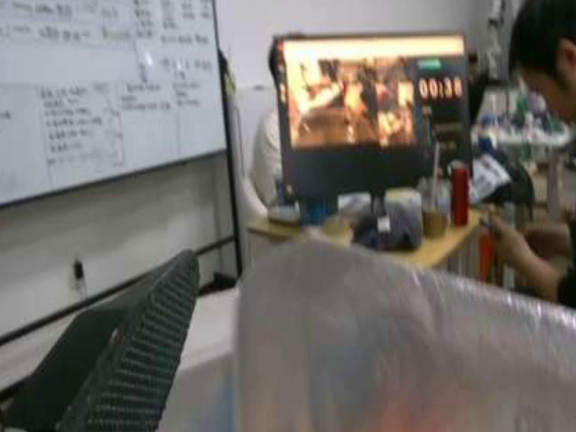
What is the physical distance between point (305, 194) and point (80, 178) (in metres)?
1.379

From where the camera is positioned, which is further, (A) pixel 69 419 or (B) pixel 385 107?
(B) pixel 385 107

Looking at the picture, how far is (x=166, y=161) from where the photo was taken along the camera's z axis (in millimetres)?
2607

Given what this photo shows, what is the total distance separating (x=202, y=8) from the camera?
8.819 feet

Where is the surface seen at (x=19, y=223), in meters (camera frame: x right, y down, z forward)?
(-1.277, 0.026, 2.306)

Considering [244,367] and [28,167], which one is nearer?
[244,367]

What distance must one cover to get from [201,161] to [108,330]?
120.17 inches

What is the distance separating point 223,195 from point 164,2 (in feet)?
3.567

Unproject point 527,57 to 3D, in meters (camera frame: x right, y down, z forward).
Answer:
(0.558, -0.277, 0.977)

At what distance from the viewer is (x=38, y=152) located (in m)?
2.119

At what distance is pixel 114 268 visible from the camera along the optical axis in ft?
8.853

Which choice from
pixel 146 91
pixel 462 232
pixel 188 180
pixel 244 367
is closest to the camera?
pixel 244 367

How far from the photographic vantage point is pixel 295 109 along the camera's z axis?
4.322 feet

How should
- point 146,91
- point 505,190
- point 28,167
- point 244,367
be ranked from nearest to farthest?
point 244,367 → point 505,190 → point 28,167 → point 146,91

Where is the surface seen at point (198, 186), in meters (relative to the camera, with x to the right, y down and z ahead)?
(-0.589, -0.148, 3.089)

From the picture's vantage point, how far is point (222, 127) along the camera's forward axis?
2.889 meters

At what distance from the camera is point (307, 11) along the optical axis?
339.5 centimetres

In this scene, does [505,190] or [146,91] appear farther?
[146,91]

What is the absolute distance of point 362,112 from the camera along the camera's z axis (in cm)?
132.0

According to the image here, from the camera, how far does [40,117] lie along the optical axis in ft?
6.919

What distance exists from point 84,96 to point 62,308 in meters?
0.857

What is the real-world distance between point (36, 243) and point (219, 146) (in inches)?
41.44

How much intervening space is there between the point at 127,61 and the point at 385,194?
1586 mm
